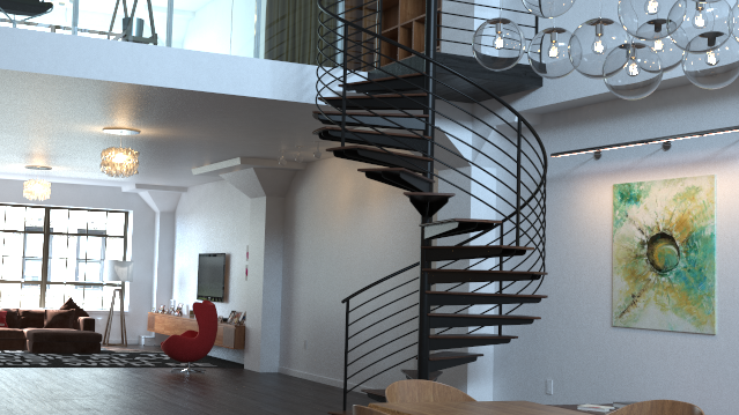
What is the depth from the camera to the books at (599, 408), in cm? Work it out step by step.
Opposite edges: (576, 407), (615, 408)
True size across the line of sight ≈ 30.1 cm
Apparent size = √((615 − 576)² + (408 − 407)²) = 39 px
Focal length ≈ 1030 px
Depth = focal length × true size ÷ apparent size = 1030 × 30.1 ÷ 39 = 794.9 cm
